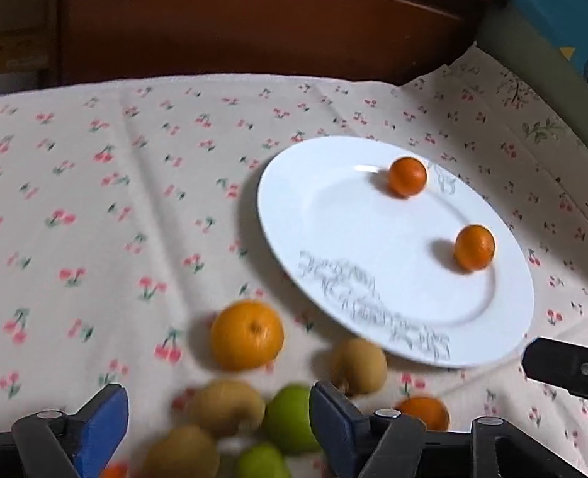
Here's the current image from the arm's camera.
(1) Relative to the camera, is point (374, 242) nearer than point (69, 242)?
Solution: nope
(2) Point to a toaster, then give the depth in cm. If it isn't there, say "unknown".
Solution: unknown
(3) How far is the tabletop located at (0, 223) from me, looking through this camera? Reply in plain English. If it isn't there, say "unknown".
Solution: Looking through the camera, the tabletop located at (0, 223) is about 23.6cm away.
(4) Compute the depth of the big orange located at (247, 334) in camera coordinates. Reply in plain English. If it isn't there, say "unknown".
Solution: In camera coordinates, the big orange located at (247, 334) has a depth of 20.4cm.
